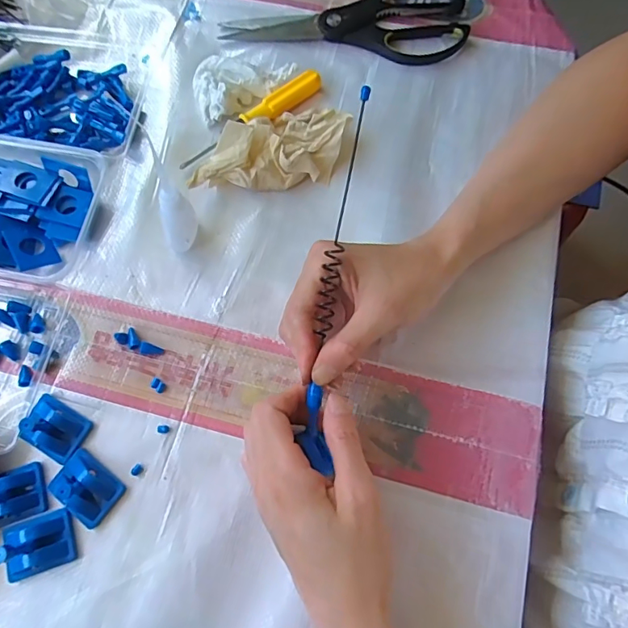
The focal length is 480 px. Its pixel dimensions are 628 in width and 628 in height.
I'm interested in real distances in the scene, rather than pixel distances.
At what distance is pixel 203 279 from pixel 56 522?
0.645ft

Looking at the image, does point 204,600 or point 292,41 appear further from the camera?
point 292,41

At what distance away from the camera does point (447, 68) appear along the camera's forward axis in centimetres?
44.4

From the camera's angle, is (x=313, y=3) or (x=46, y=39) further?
(x=313, y=3)

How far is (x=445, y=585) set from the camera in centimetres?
31.9

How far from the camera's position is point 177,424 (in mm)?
341

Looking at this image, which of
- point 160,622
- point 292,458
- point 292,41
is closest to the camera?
point 292,458

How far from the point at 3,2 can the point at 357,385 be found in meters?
0.468

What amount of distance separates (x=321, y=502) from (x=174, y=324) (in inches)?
6.79

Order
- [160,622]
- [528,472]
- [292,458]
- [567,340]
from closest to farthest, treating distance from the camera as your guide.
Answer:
1. [292,458]
2. [160,622]
3. [528,472]
4. [567,340]

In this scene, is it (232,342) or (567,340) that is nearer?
(232,342)

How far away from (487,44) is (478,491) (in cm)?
39.4

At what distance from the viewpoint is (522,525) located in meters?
0.333

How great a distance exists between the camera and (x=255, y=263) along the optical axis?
14.89 inches

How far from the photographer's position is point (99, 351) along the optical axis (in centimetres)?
35.2

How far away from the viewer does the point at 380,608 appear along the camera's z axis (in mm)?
257

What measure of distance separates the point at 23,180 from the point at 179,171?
0.127m

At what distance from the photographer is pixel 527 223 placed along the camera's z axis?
376mm

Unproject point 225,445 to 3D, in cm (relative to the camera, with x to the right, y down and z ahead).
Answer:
(-6.3, 9.2, 33.8)

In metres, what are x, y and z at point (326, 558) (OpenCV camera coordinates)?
(0.005, 0.126, 0.256)

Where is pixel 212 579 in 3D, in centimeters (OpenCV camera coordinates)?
(-6.7, 17.1, 31.2)

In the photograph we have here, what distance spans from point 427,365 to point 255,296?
0.450ft

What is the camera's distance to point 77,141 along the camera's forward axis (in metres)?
0.389
